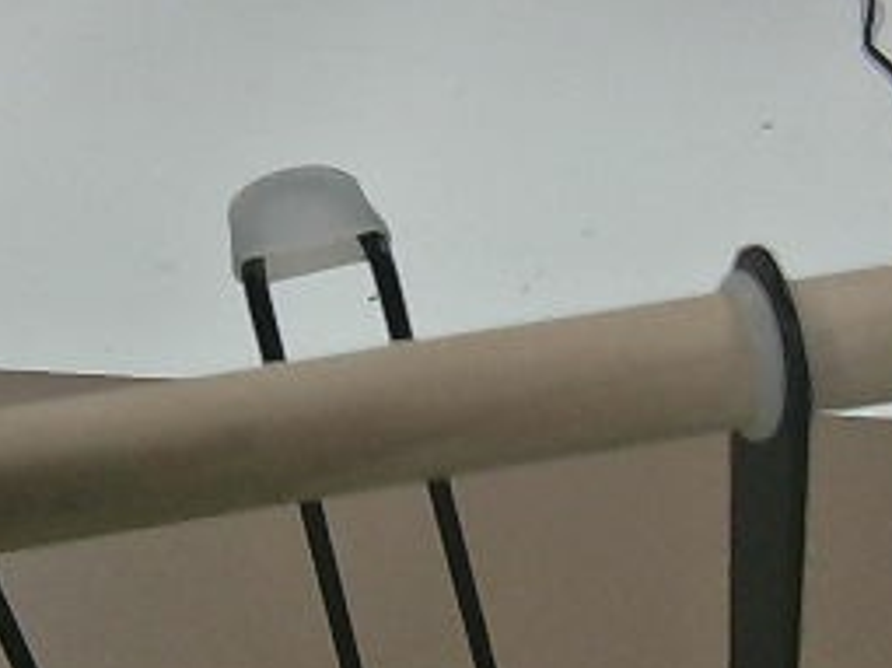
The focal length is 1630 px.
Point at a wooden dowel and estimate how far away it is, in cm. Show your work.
Position in the image: (131, 470)
Edge pixels: (35, 404), (58, 545)
Size in the image = √((58 - 35)² + (545 - 404)²) = 143 px
Real size ≈ 1.4 cm
Distance from the camera = focal length × real size / size in the image = 1630 × 1.4 / 143 = 16.0 cm
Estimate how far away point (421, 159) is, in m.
0.719
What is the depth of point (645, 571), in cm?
37.8
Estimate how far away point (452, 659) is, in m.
0.364
